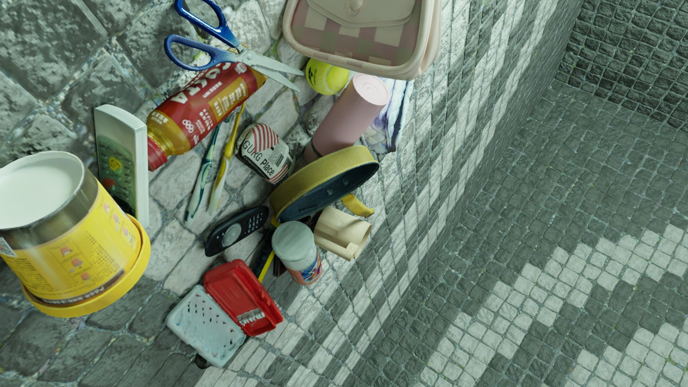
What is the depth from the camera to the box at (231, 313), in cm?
84.5
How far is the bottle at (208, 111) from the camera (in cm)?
55.3
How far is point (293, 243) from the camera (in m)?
0.999
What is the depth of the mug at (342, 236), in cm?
104.6
